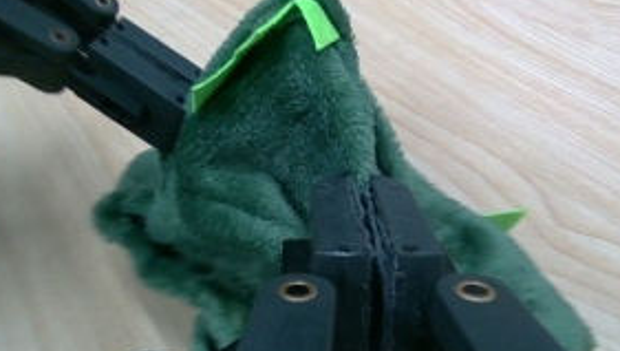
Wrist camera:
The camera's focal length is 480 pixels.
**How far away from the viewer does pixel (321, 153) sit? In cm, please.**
11.9 cm.

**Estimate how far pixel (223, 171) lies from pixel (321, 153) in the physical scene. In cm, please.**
3.2 cm.

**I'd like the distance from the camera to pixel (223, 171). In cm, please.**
13.6 cm.

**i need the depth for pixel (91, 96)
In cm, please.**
14.2 cm.

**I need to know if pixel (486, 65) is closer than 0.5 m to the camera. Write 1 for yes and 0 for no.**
1

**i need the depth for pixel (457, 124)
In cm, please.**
23.6 cm.

